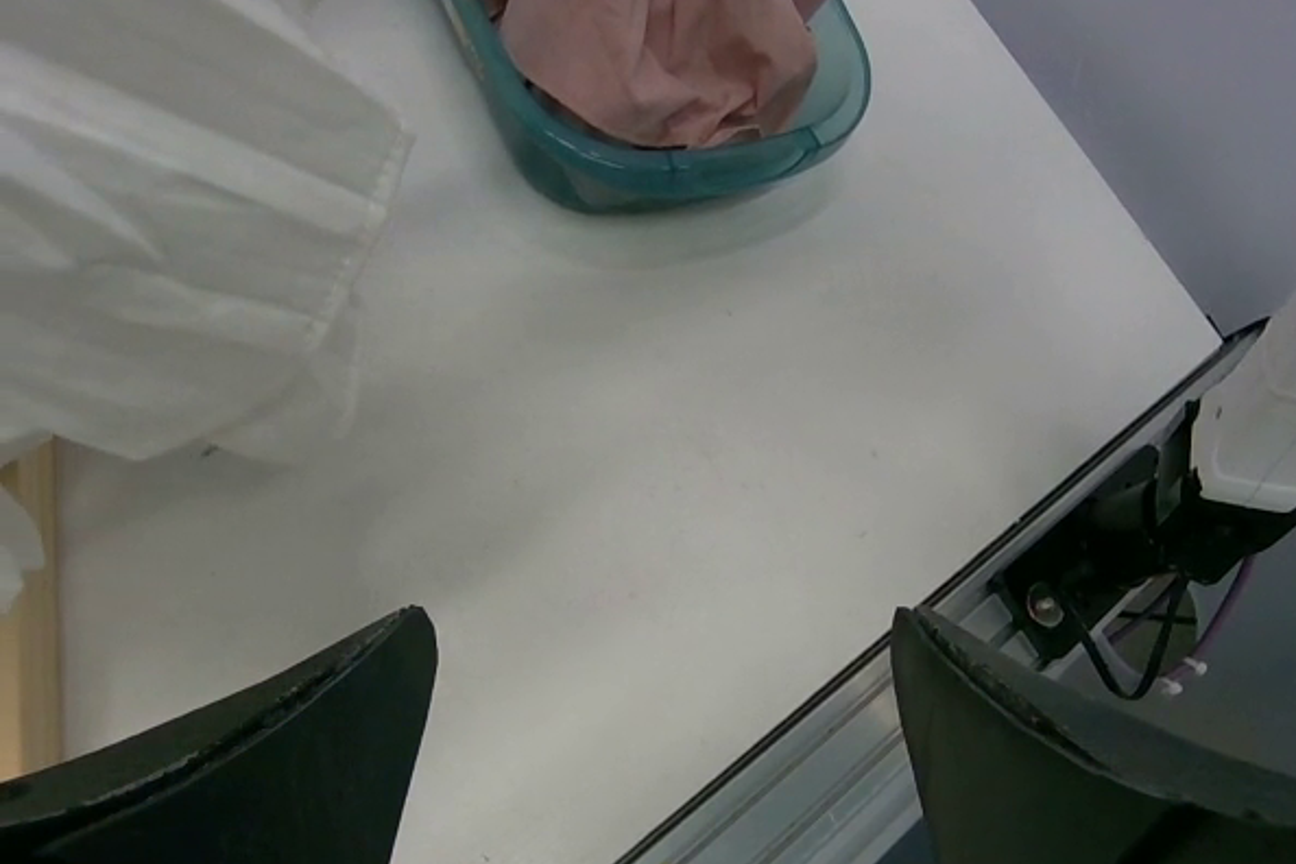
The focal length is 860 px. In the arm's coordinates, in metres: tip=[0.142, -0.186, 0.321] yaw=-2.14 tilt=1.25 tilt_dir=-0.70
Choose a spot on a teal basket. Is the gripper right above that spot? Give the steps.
Teal basket: at (590, 173)
Going straight down, the gripper lands at: (465, 751)
Gap right in the picture ≈ 0.028 m
Gap up in the picture ≈ 0.296 m
Picture right, in the arm's axes = (cos(yaw), sin(yaw)) = (cos(-2.14), sin(-2.14)) = (-0.539, -0.842)
Picture up, in the arm's axes = (-sin(yaw), cos(yaw)) = (0.842, -0.539)
Move = gap right * picture right + gap up * picture up = 0.028 * (-0.539, -0.842) + 0.296 * (0.842, -0.539) = (0.234, -0.183) m
Target = tip + move = (0.142, -0.186) + (0.234, -0.183) = (0.376, -0.369) m
Distance to move = sqrt(0.234^2 + (-0.183)^2) = 0.297 m
Lined up (within 0.02 m)? 0.297 >= 0.02, so no
